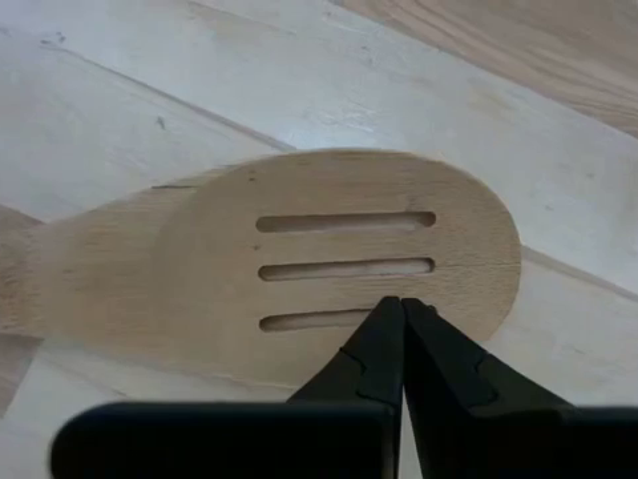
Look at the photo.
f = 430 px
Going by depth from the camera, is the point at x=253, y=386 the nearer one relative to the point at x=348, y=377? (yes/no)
No
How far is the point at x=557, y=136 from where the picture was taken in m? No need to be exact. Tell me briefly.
0.12 metres, roughly.
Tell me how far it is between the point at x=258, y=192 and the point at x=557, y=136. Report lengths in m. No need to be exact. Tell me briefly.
0.08 metres or so.
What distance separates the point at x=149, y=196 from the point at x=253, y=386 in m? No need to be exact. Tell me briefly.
0.05 metres
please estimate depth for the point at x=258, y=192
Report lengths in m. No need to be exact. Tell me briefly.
0.11 metres from the camera.
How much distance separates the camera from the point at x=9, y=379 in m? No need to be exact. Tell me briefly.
0.11 metres or so.
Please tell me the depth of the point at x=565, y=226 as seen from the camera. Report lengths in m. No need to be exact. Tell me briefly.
Depth: 0.11 metres.
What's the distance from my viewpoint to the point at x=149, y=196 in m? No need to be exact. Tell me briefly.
The camera is 0.11 metres from the point at x=149, y=196.
